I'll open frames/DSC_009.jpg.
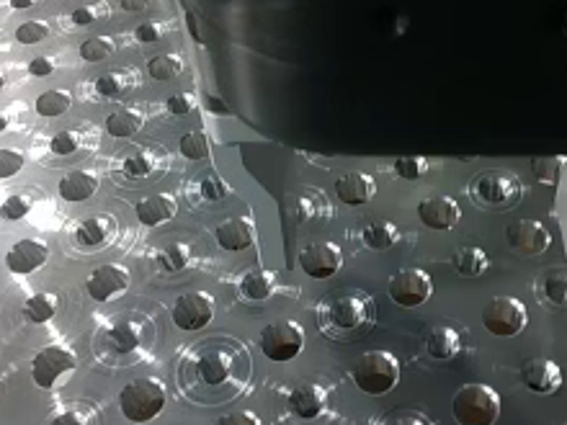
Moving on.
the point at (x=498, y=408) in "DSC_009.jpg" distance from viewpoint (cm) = 14.5
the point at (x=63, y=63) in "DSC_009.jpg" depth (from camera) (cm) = 21.3
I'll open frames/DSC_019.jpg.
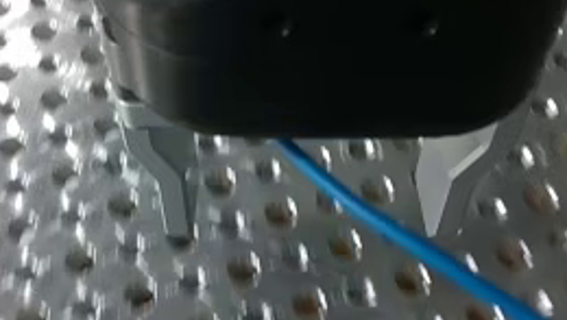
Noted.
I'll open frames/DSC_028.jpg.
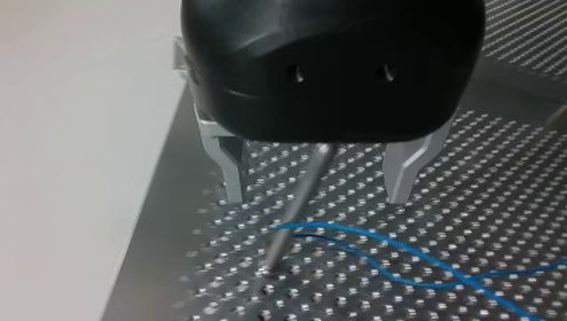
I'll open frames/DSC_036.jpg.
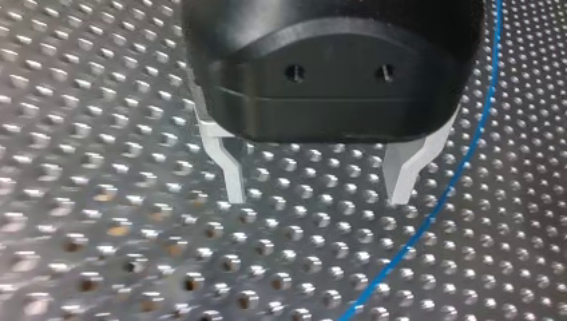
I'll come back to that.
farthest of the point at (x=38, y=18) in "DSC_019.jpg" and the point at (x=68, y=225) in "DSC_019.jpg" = point at (x=38, y=18) in "DSC_019.jpg"
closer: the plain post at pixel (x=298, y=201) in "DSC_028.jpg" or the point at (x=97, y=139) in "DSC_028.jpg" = plain post at pixel (x=298, y=201) in "DSC_028.jpg"
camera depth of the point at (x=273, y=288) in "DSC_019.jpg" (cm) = 17.6
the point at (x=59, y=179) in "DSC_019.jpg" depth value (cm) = 19.2
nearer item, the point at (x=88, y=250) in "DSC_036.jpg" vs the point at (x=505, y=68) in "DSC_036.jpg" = point at (x=88, y=250) in "DSC_036.jpg"
